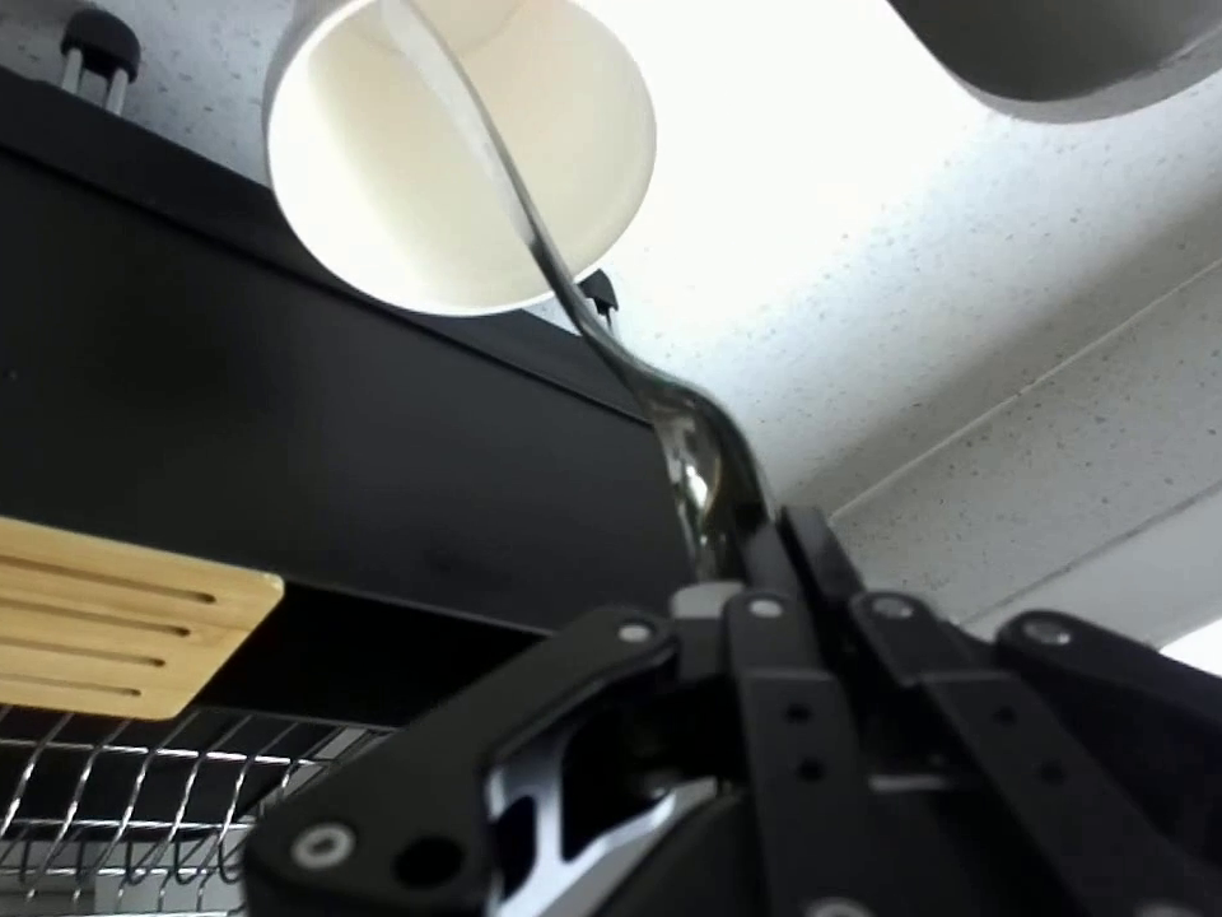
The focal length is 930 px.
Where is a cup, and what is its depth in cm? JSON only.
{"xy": [390, 229], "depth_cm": 23.2}
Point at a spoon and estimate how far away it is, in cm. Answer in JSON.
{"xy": [714, 473], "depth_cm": 16.6}
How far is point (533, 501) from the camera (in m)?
0.270
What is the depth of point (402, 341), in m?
0.276
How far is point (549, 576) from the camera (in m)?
0.252
